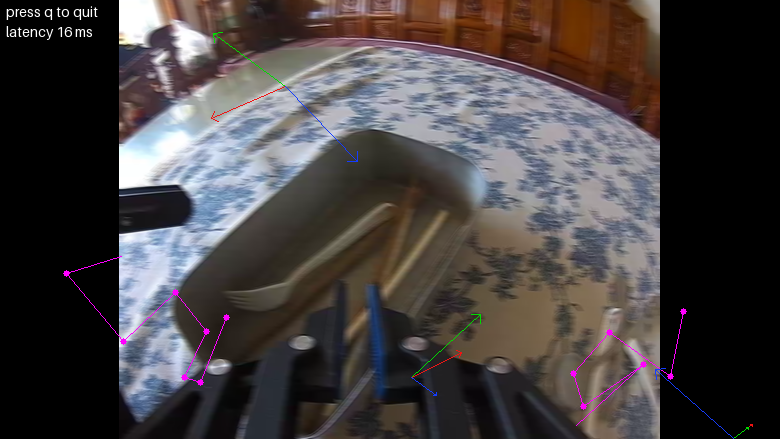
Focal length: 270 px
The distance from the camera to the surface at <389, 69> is 48.9 cm.
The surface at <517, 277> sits 18.5 cm from the camera.
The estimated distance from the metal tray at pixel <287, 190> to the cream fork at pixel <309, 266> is 5.5 cm.
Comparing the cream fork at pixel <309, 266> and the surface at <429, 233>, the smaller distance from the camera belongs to the cream fork at pixel <309, 266>.
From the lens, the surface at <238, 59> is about 117.4 cm away.
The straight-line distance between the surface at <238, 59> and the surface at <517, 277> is 167.0 cm.
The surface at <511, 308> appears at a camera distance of 17.0 cm.
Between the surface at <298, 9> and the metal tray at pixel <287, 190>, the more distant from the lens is the surface at <298, 9>.
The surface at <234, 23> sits 118.6 cm from the camera.
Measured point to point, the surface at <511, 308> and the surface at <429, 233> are 8.5 cm apart.
